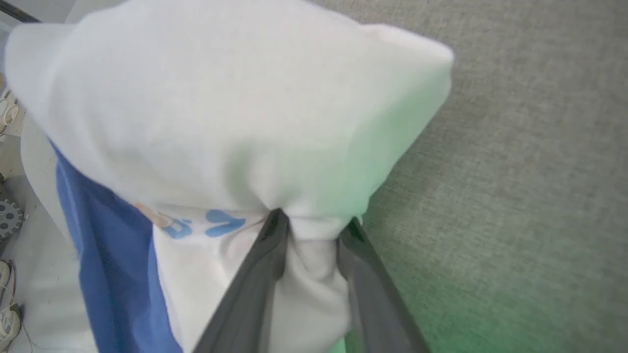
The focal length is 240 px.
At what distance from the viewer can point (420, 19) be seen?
0.097 m

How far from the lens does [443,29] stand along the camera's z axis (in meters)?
0.093

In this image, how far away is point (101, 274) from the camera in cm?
12.5

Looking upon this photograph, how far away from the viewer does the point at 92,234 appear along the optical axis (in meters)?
0.123

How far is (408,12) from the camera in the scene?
3.90 inches
